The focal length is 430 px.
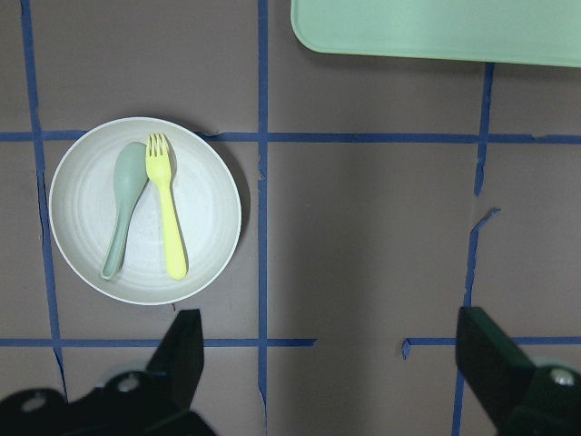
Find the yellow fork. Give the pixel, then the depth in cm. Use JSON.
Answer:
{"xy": [168, 219], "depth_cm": 45.7}

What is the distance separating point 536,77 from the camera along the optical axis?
0.45 meters

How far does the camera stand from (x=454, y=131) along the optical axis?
1.509 ft

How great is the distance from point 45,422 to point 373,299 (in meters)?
0.43

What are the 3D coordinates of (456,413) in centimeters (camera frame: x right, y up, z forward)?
(19.6, -24.5, 52.5)

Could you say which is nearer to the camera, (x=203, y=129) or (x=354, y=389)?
(x=203, y=129)

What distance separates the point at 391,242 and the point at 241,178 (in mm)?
184

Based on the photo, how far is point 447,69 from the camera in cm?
44.7

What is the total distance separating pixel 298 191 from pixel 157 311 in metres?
0.21

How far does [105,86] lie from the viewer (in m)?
0.44

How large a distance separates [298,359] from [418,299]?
0.16 meters

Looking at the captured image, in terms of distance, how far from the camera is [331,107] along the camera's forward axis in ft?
1.48

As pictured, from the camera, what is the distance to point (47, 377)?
0.50 metres

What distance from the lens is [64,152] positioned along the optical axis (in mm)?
454

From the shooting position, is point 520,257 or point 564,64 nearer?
point 564,64

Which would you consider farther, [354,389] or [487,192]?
[354,389]

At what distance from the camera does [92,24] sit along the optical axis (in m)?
0.43

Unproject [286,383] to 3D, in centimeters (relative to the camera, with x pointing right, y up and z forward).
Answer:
(-1.4, -20.1, 51.1)
